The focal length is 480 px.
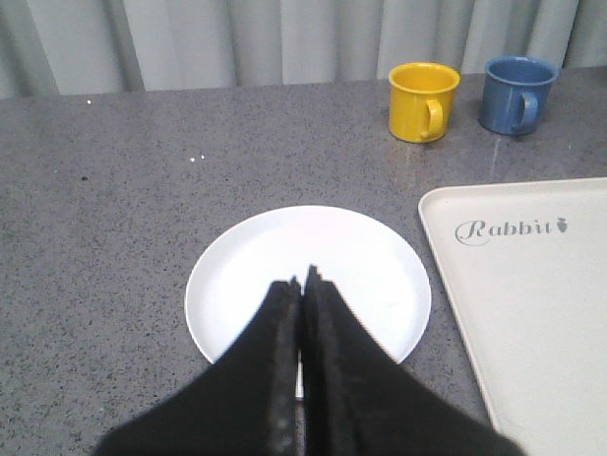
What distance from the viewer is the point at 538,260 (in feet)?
1.31

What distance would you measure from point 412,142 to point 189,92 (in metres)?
0.33

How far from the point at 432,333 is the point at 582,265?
14.1 centimetres

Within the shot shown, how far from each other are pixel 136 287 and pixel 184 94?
355 mm

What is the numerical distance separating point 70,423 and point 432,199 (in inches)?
13.52

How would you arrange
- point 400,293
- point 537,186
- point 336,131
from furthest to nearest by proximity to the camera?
point 336,131 → point 537,186 → point 400,293

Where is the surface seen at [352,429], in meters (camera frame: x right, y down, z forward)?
(0.006, 0.026, 0.065)

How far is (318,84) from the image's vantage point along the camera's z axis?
0.68 meters

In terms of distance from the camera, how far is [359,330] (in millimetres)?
94

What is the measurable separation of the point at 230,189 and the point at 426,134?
22.2 cm

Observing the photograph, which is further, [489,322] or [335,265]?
[335,265]

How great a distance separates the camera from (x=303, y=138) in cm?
57.0

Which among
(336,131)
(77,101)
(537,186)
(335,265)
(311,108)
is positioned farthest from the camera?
(77,101)

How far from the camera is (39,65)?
668mm

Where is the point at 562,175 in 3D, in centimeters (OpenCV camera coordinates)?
(26.2, -5.3, 49.0)

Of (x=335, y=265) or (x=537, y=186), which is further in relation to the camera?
(x=537, y=186)

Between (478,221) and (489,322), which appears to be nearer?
(489,322)

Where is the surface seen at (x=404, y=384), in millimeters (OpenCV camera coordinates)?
(16, 24, 76)

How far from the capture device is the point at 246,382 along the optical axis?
0.243 feet

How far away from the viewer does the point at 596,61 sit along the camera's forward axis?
2.254ft

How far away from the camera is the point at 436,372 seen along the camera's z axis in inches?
13.19

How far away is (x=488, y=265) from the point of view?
0.40 m

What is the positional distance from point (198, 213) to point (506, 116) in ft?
1.16
